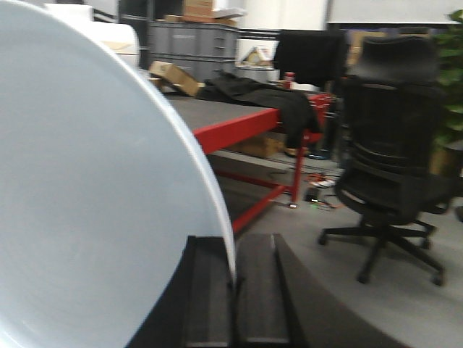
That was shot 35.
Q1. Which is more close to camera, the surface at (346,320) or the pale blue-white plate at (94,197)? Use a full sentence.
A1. Of the two, the surface at (346,320) and the pale blue-white plate at (94,197), the one nearest the camera is the surface at (346,320).

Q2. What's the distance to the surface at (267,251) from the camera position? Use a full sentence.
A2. As far as I can tell, the surface at (267,251) is 10.1 cm from the camera.

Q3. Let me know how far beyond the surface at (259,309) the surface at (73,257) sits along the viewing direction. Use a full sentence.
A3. The surface at (73,257) sits deeper in the scene than the surface at (259,309), by 7.1 cm.

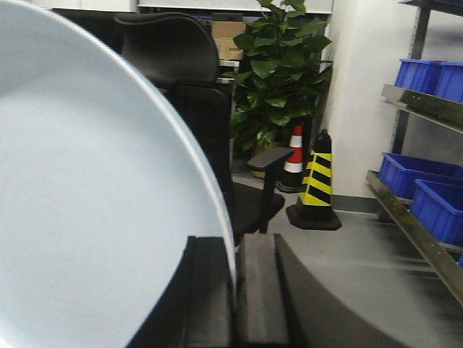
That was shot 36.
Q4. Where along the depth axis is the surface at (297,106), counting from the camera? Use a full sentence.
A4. From the viewpoint of this photo, the surface at (297,106) is 270.1 cm away.

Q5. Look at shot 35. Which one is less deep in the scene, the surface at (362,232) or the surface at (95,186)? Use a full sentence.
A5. The nearer to the camera, of the surface at (362,232) and the surface at (95,186), is the surface at (95,186).

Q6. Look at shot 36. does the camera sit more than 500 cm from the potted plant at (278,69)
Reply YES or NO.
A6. NO

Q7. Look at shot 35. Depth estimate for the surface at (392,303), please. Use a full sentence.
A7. The camera is separated from the surface at (392,303) by 166.2 cm.

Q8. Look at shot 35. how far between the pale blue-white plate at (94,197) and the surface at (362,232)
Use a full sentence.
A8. The distance from the pale blue-white plate at (94,197) to the surface at (362,232) is 211.0 cm.

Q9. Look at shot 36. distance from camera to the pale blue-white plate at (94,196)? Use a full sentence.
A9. The depth of the pale blue-white plate at (94,196) is 14.2 cm.

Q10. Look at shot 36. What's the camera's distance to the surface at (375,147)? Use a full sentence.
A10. The z-distance from the camera to the surface at (375,147) is 232.3 cm.

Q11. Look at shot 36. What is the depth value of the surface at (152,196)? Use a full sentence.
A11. The camera's distance to the surface at (152,196) comes out to 13.5 cm.

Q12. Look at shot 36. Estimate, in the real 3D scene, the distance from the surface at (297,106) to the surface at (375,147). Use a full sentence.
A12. Measured in 3D, the distance from the surface at (297,106) to the surface at (375,147) is 66.2 cm.

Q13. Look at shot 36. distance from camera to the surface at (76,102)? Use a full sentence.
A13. Relative to the camera, the surface at (76,102) sits at a depth of 13.8 cm.

